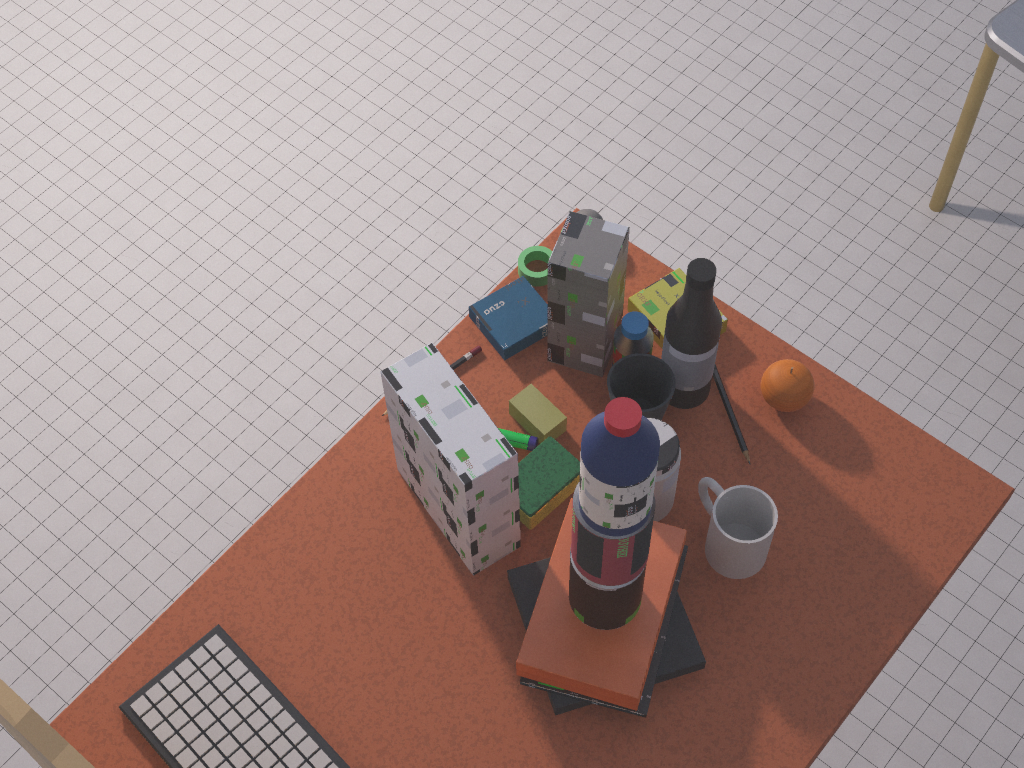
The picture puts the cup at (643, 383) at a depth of 170 cm.
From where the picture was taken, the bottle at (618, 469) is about 123 cm away.
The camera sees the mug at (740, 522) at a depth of 164 cm.
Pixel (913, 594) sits 160 cm from the camera.
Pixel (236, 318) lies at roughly 273 cm from the camera.
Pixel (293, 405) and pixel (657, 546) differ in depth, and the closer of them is pixel (657, 546).
